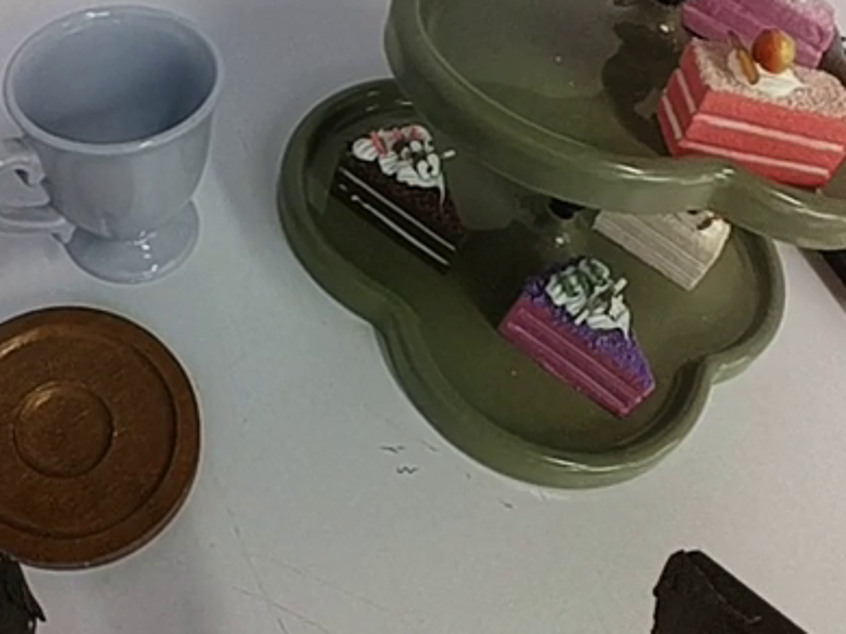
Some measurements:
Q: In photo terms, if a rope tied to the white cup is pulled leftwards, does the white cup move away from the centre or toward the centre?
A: Away from the centre
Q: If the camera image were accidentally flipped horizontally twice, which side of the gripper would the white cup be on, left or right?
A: Left
